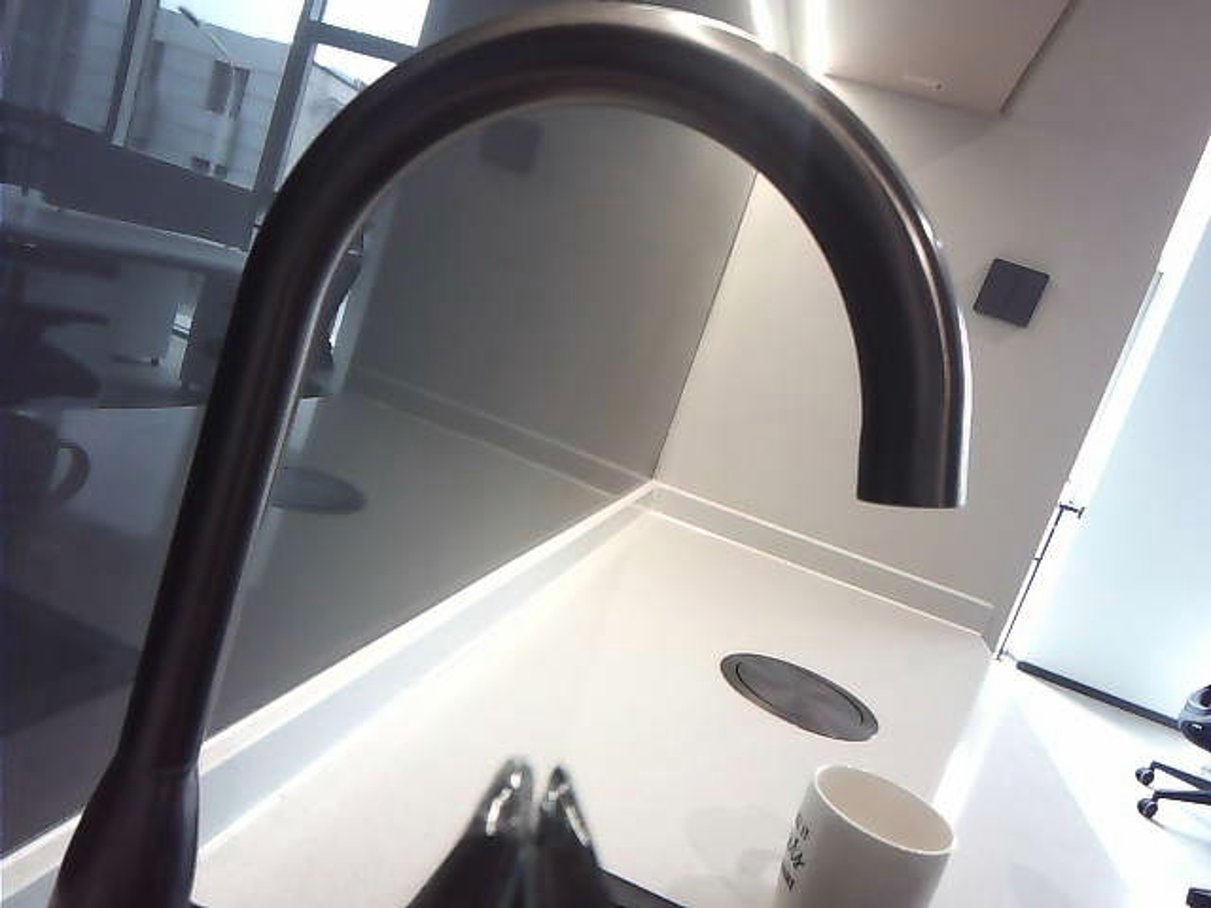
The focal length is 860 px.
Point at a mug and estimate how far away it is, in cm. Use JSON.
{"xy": [861, 842], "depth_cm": 47.9}
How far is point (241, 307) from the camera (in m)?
0.252
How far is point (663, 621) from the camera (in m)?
0.977
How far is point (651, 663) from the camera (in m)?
0.852
